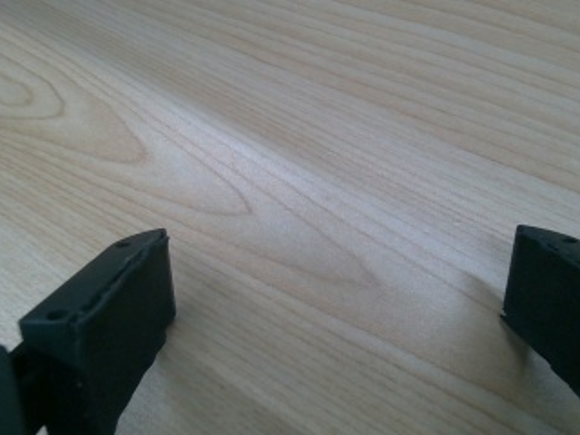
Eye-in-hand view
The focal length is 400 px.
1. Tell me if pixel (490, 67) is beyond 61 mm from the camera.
yes
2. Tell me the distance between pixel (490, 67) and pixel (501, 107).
19 mm
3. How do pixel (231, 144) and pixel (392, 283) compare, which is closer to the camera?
pixel (392, 283)
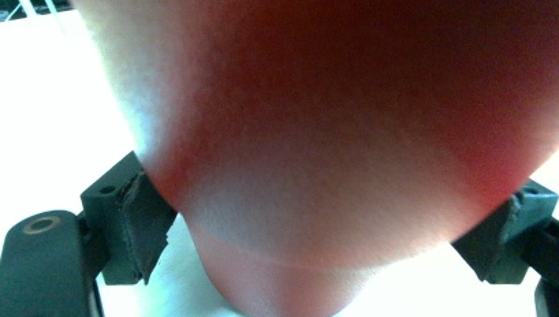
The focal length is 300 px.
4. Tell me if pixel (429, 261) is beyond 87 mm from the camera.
yes
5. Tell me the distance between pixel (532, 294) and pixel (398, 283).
56 mm
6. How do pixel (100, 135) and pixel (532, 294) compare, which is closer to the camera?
pixel (532, 294)
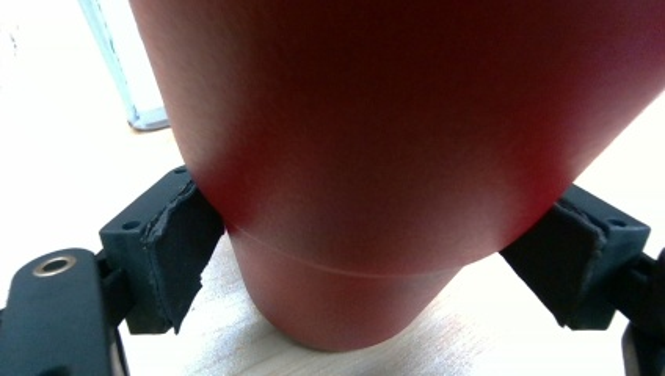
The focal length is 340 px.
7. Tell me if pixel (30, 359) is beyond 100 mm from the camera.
no
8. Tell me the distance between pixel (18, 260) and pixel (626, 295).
183 mm
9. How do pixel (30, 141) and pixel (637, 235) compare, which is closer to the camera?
pixel (637, 235)
